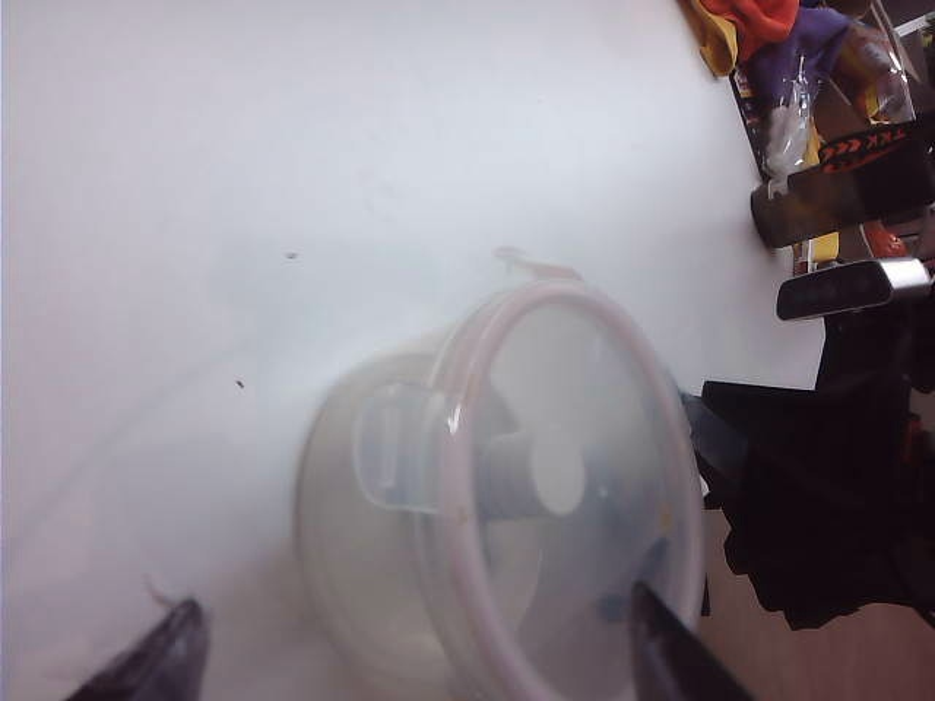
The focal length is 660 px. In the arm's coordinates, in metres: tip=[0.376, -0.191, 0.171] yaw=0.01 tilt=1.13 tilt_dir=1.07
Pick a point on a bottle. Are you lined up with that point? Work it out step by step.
Bottle: pixel (541, 473)
Going straight down, the gripper lands at: (79, 617)
Gap right in the image ≈ 0.119 m
Gap up in the image ≈ 0.052 m
Image right, in the arm's axes = (cos(yaw), sin(yaw)) = (cos(0.01), sin(0.01)) = (1.000, 0.010)
Image up, in the arm's axes = (-sin(yaw), cos(yaw)) = (-0.010, 1.000)
Move = gap right * image right + gap up * image up = 0.119 * (1.000, 0.010) + 0.052 * (-0.010, 1.000) = (0.118, 0.053) m
New position = tip + move = (0.376, -0.191) + (0.118, 0.053) = (0.494, -0.138) m
Distance to move = sqrt(0.118^2 + 0.053^2) = 0.129 m
Lined up (within 0.02 m)? 0.129 >= 0.02, so no
